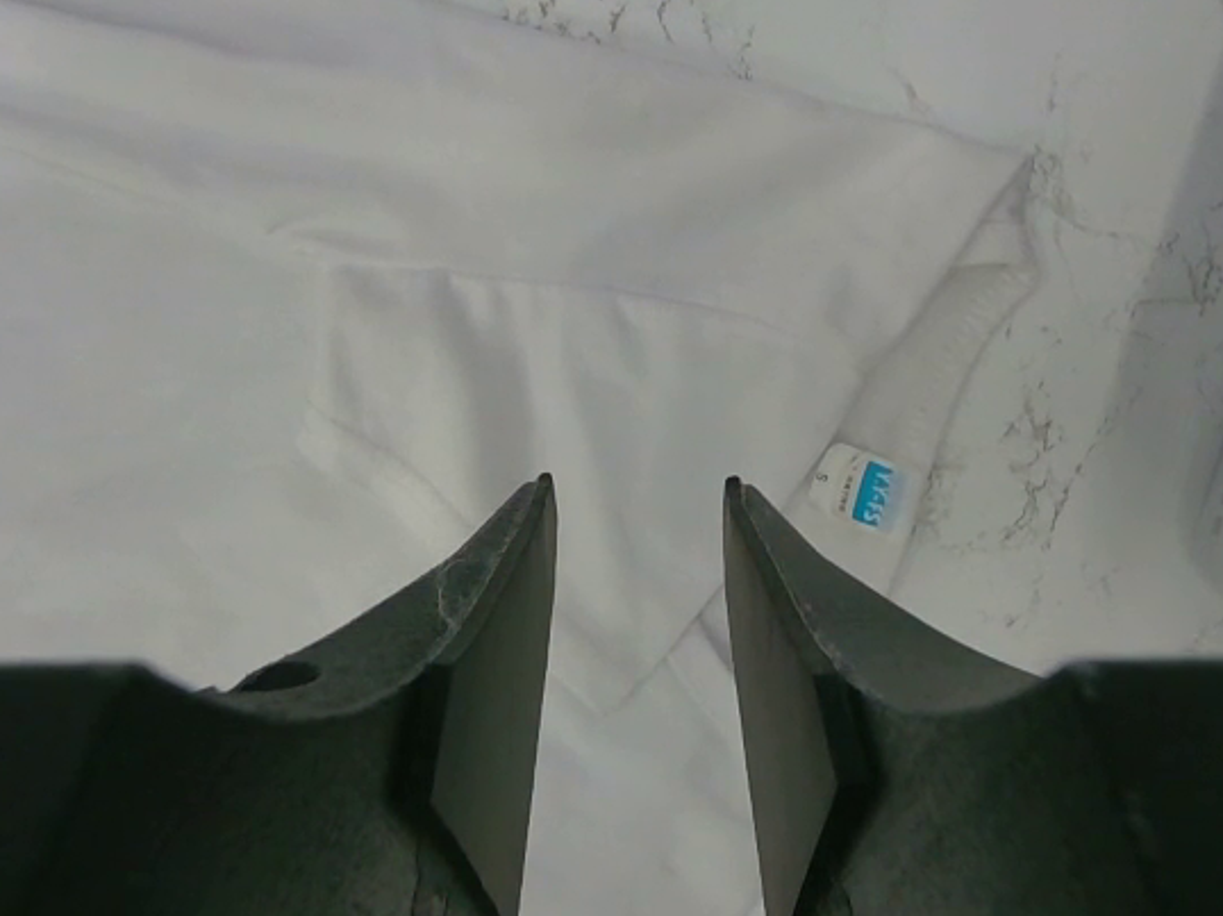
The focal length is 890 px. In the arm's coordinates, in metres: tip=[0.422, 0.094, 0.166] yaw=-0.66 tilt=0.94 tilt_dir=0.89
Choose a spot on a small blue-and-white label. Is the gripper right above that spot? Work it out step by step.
Small blue-and-white label: at (862, 492)
Spot straight below the gripper: (632, 476)
Offset right in the picture ≈ 0.077 m
Offset up in the picture ≈ -0.006 m
Picture right, in the arm's axes = (cos(yaw), sin(yaw)) = (cos(-0.66), sin(-0.66)) = (0.790, -0.613)
Picture up, in the arm's axes = (-sin(yaw), cos(yaw)) = (0.613, 0.790)
Move = offset right × picture right + offset up × picture up = 0.077 × (0.790, -0.613) + (-0.006) × (0.613, 0.790) = (0.057, -0.052) m
Goal = tip + move = (0.422, 0.094) + (0.057, -0.052) = (0.479, 0.042) m
Length of the move = √(0.057² + (-0.052)²) = 0.077 m
Lined up (within 0.02 m)? 0.077 ≥ 0.02, so no
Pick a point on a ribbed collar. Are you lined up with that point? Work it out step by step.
Ribbed collar: at (951, 323)
Spot straight below the gripper: (632, 476)
Offset right in the picture ≈ 0.109 m
Offset up in the picture ≈ 0.050 m
Picture right, in the arm's axes = (cos(yaw), sin(yaw)) = (cos(-0.66), sin(-0.66)) = (0.790, -0.613)
Picture up, in the arm's axes = (-sin(yaw), cos(yaw)) = (0.613, 0.790)
Move = offset right × picture right + offset up × picture up = 0.109 × (0.790, -0.613) + 0.050 × (0.613, 0.790) = (0.117, -0.027) m
Goal = tip + move = (0.422, 0.094) + (0.117, -0.027) = (0.539, 0.067) m
Length of the move = √(0.117² + (-0.027)²) = 0.120 m
Lined up (within 0.02 m)? 0.120 ≥ 0.02, so no
